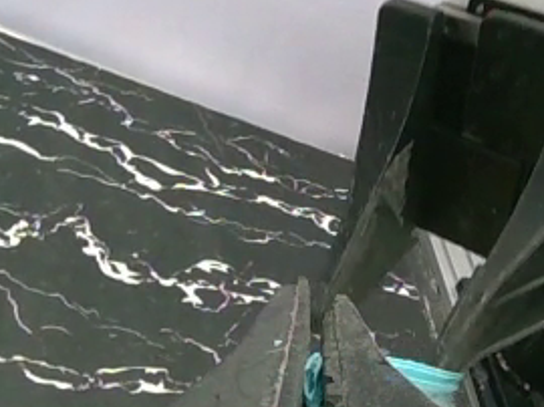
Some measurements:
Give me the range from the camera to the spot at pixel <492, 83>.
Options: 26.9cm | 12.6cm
26.9cm

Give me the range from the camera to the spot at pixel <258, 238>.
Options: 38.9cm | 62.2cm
62.2cm

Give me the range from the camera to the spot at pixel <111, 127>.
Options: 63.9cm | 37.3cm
63.9cm

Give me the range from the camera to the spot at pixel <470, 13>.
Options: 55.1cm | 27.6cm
27.6cm

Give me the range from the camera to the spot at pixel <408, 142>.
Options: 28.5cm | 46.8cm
28.5cm

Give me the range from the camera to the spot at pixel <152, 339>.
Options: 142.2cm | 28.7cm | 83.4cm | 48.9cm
48.9cm

